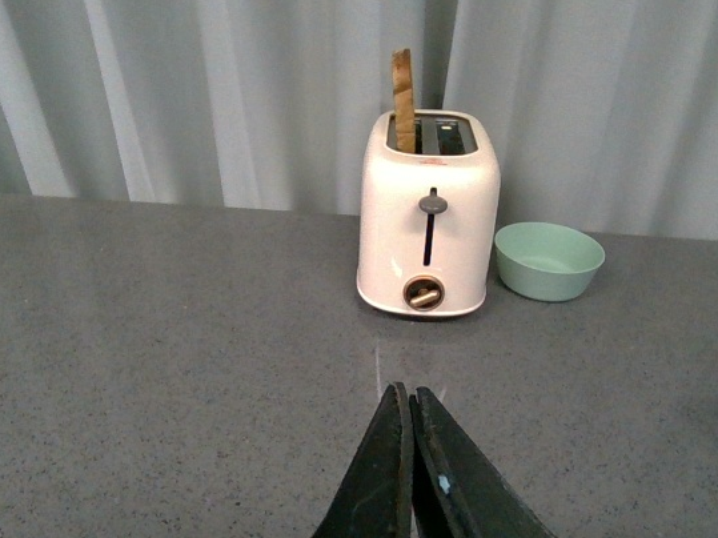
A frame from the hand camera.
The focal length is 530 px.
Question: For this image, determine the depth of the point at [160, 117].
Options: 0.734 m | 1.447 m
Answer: 0.734 m

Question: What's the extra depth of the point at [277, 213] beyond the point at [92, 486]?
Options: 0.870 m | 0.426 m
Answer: 0.426 m

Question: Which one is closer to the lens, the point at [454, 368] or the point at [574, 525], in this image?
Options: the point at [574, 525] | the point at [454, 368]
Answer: the point at [574, 525]

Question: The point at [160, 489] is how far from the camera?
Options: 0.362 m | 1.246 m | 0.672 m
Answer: 0.362 m

